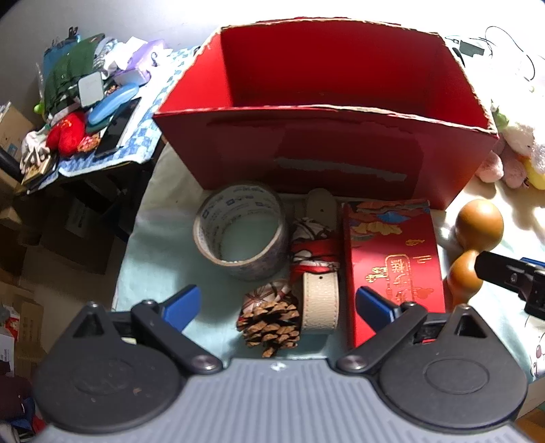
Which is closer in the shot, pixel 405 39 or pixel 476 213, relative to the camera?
pixel 476 213

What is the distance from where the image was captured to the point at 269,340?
0.196 meters

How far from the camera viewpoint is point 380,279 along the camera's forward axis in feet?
0.630

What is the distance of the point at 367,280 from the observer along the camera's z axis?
0.193 metres

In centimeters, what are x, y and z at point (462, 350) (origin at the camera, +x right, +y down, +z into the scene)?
(5.4, 3.7, 5.4)

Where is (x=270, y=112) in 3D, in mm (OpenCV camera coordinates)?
(-6, -80, 166)

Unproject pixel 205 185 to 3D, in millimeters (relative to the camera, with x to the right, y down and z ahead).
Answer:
(-90, -49, 296)

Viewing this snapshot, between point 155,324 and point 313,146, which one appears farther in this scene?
point 313,146

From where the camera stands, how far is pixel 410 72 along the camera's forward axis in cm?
27.1

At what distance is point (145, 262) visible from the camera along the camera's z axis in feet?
0.928

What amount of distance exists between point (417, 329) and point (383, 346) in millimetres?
23

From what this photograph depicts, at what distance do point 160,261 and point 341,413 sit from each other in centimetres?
28.4

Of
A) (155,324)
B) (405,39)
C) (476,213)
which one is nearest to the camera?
(155,324)

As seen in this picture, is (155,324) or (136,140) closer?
(155,324)

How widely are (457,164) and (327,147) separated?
119mm

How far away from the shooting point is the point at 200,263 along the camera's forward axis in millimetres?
270

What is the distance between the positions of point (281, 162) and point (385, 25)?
0.231 meters

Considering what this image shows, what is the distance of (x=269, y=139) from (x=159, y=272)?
20.0 centimetres

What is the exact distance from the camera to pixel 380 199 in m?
0.253

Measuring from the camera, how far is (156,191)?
0.328 metres

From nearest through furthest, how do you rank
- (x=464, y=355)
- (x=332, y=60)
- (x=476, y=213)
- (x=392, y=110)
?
(x=464, y=355), (x=476, y=213), (x=332, y=60), (x=392, y=110)

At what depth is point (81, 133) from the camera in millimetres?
454

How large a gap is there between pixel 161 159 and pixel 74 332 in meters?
0.344
